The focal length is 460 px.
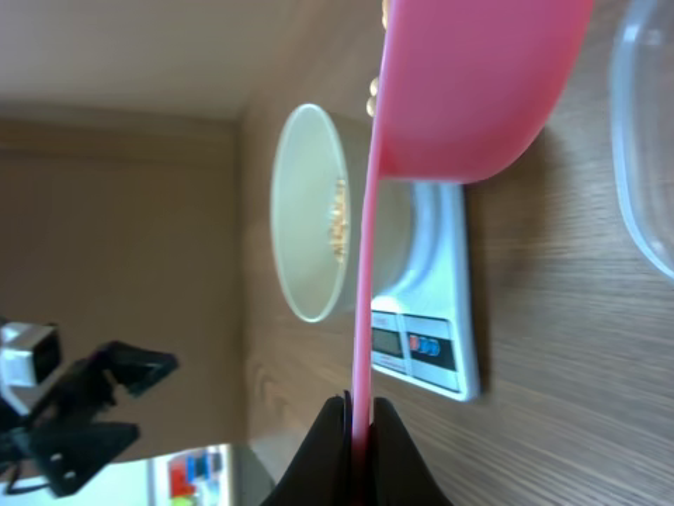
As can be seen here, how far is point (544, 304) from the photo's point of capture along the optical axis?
0.878 ft

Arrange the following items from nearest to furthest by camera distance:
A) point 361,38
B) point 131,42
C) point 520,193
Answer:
point 520,193, point 361,38, point 131,42

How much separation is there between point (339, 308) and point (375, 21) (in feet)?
0.990

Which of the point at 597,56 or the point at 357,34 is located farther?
the point at 357,34

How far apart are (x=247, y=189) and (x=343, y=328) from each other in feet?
1.851

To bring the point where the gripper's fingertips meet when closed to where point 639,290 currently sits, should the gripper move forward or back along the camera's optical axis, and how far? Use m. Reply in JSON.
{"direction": "forward", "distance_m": 0.119}

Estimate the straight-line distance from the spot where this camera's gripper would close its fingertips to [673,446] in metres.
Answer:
0.192

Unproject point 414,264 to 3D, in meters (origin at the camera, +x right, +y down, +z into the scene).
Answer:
(0.057, 0.009, 0.331)

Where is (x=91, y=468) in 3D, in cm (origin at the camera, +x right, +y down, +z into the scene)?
(-20.3, 17.9, 38.6)

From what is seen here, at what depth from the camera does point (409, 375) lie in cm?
38.4

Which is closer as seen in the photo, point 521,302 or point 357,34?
point 521,302

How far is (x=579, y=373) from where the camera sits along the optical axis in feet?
0.807

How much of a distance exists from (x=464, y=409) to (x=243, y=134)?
0.849 m

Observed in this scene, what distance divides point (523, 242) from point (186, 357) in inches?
36.99

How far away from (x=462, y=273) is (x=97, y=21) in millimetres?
682

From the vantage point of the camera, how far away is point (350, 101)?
1.679ft

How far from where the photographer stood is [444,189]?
32.0 centimetres

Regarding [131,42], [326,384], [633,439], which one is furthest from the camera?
[131,42]

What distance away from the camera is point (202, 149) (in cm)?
109.8

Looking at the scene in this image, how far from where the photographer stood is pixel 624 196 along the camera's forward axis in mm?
146

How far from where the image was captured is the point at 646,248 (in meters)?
0.138

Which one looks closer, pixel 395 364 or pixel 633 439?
pixel 633 439

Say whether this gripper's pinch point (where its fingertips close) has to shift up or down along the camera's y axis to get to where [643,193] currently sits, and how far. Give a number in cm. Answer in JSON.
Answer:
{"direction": "up", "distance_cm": 5.4}

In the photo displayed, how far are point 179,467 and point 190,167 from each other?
161.0 centimetres

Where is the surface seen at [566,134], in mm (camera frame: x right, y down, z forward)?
(130, -67, 249)

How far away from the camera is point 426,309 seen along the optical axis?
0.345 meters

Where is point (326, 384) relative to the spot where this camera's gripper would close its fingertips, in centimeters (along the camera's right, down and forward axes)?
(-1.8, 14.0, 51.3)
